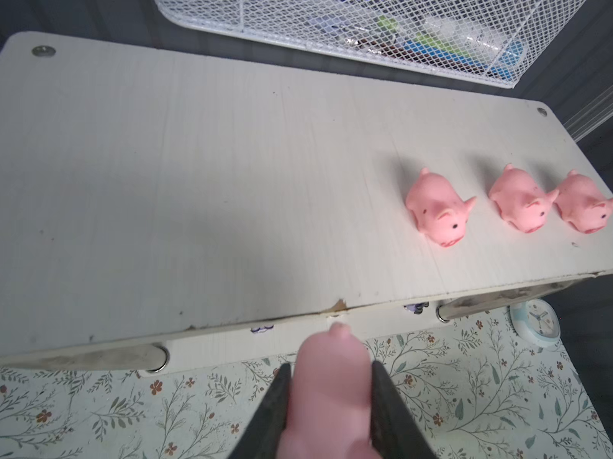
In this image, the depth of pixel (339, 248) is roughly 0.159 m.
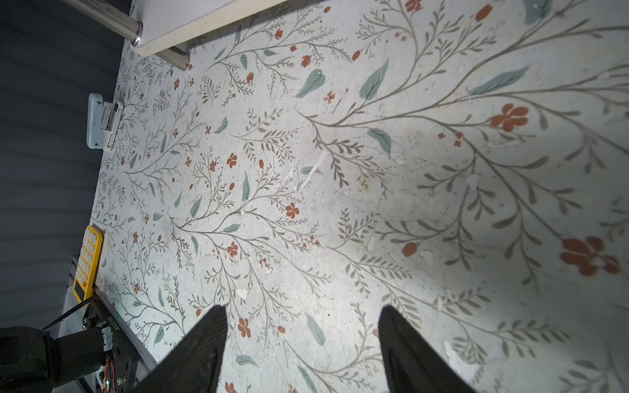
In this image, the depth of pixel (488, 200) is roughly 0.131 m.
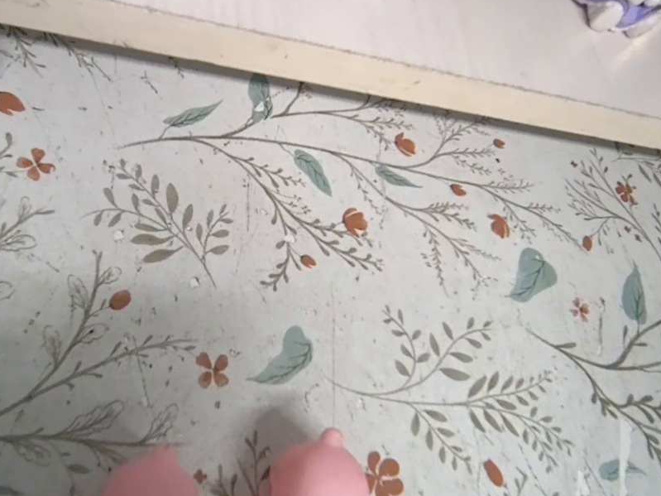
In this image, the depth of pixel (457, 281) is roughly 0.254 m.
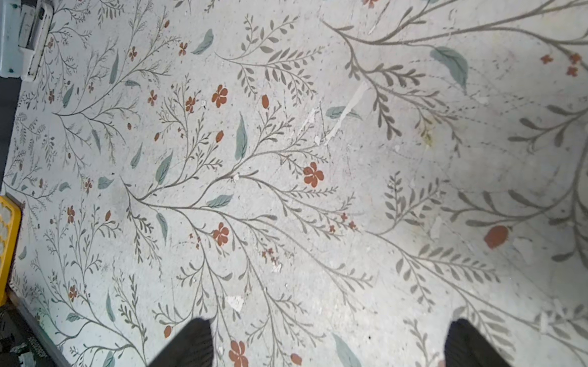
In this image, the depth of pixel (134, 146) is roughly 0.333 m.
